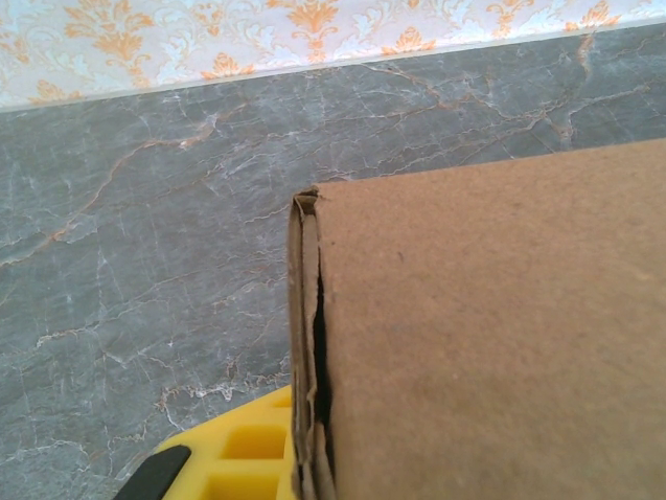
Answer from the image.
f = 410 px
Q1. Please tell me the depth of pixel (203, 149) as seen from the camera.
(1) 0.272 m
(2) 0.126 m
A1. 1

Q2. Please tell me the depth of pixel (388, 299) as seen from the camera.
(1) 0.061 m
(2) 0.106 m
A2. 1

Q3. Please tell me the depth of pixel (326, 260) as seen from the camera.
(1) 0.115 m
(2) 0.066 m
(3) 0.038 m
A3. 2

